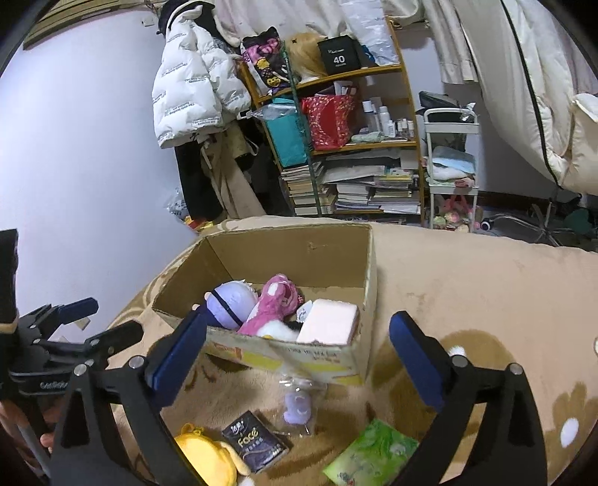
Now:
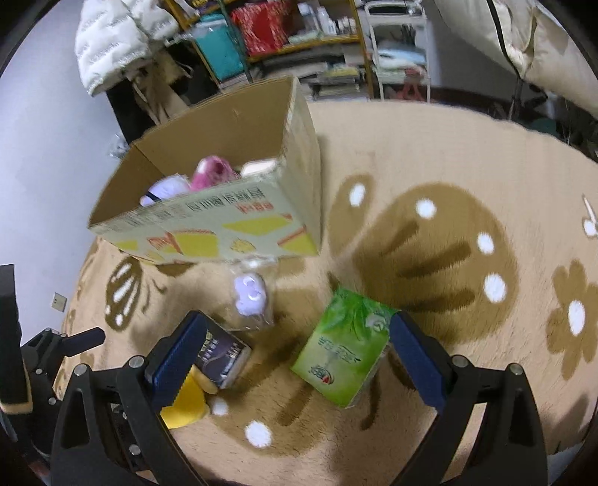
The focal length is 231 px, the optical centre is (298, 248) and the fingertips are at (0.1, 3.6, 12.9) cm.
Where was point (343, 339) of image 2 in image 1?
[370, 457]
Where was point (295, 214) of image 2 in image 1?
[355, 367]
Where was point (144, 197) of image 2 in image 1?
[209, 294]
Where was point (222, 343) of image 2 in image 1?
[267, 442]
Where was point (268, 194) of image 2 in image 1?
[340, 357]
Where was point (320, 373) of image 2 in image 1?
[346, 478]
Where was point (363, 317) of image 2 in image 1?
[389, 444]
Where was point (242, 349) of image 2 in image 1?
[283, 450]
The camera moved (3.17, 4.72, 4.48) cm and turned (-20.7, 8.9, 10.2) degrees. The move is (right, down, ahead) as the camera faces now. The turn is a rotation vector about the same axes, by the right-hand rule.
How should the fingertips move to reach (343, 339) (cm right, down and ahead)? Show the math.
Same point in image 1: (370, 457)
Lens distortion: too large to triangulate
Depth by eye ~ 14.2 cm
Right of the camera ~ 3.0 cm
Down from the camera ~ 6.0 cm
Offset = (right, down, depth) - fingertips = (3.0, 6.0, 14.2) - (0.1, 3.6, 12.9) = (2.9, 2.4, 1.3) cm
Between the fingers? no
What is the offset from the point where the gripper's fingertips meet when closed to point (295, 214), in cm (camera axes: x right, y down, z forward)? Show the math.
Same point in image 1: (355, 367)
Lens distortion: too large to triangulate
Depth by eye ~ 15.4 cm
Right of the camera = (x - centre x) * depth / focal length = (295 - 298) * 15.4 / 231 = -0.2 cm
Down from the camera = (y - centre y) * depth / focal length = (214 - 248) * 15.4 / 231 = -2.3 cm
Offset = (right, down, depth) - fingertips = (-0.2, -2.3, 15.4) - (0.1, 3.6, 12.9) = (-0.3, -5.9, 2.5) cm
Between the fingers? no
